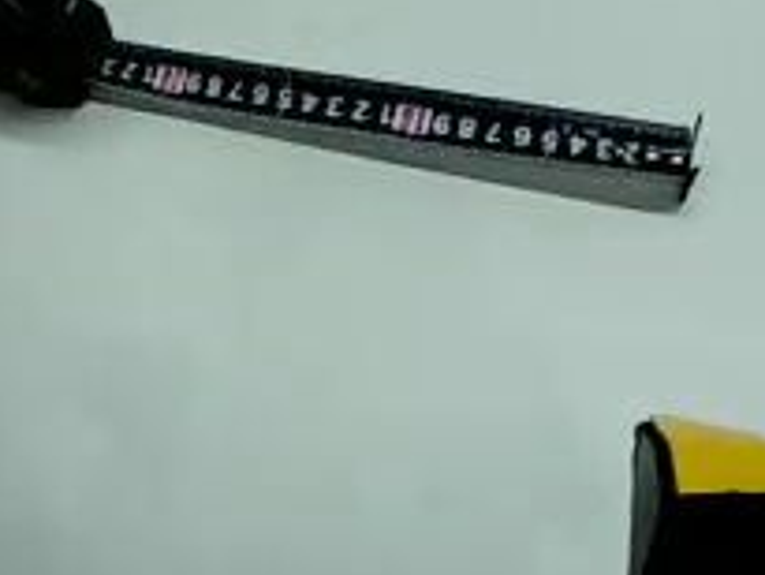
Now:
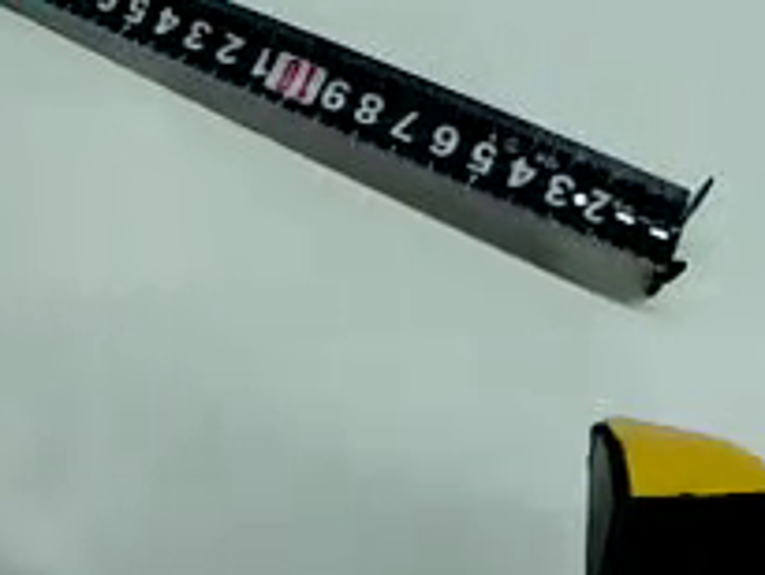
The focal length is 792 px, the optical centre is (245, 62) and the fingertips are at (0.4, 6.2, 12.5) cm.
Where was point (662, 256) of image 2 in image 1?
[684, 170]
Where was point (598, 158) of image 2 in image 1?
[625, 122]
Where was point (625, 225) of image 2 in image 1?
[653, 160]
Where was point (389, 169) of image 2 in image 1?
[489, 163]
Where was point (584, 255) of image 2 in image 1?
[627, 186]
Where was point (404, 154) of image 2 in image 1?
[497, 150]
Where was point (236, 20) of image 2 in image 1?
[361, 90]
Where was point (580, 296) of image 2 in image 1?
[623, 215]
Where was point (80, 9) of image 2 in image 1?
[239, 107]
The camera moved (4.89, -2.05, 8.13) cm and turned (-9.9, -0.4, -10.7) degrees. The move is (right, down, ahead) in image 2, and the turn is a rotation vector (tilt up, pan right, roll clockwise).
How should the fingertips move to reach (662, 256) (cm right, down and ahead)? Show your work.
Same point in image 1: (684, 170)
Lens distortion: too large to triangulate
Depth by eye ≈ 15.7 cm
Right of the camera ≈ 9.4 cm
Down from the camera ≈ 4.4 cm
Offset = (right, down, depth) - fingertips = (9.4, 4.4, 15.7) - (0.4, 6.2, 12.5) = (9.0, -1.8, 3.2) cm
Between the fingers? no
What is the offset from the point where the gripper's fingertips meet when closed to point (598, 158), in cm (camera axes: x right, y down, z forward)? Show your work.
Same point in image 1: (625, 122)
Lens distortion: too large to triangulate
Depth by eye ≈ 17.1 cm
Right of the camera ≈ 8.2 cm
Down from the camera ≈ 2.2 cm
Offset = (right, down, depth) - fingertips = (8.2, 2.2, 17.1) - (0.4, 6.2, 12.5) = (7.8, -4.0, 4.6) cm
Between the fingers? no
